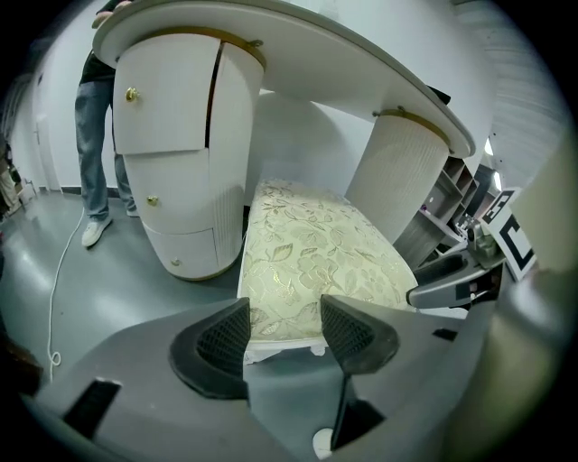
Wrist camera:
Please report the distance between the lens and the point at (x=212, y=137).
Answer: Close to 23 centimeters.
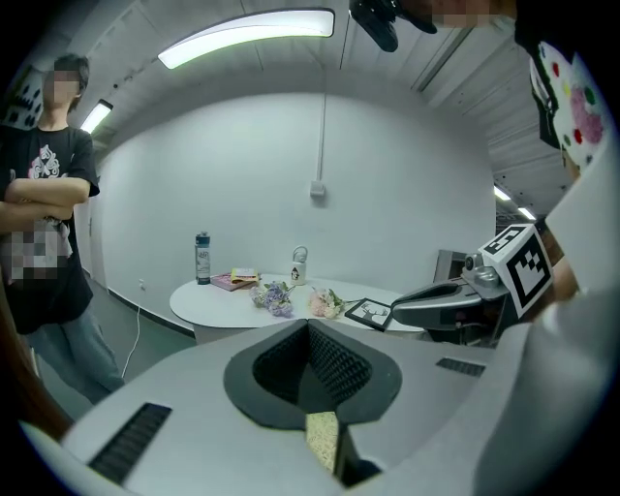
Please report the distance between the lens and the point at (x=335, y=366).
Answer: Close to 7 centimeters.
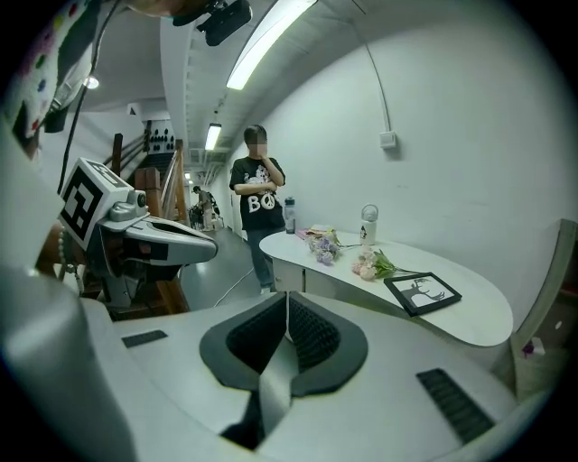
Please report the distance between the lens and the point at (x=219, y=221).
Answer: Close to 483 centimeters.
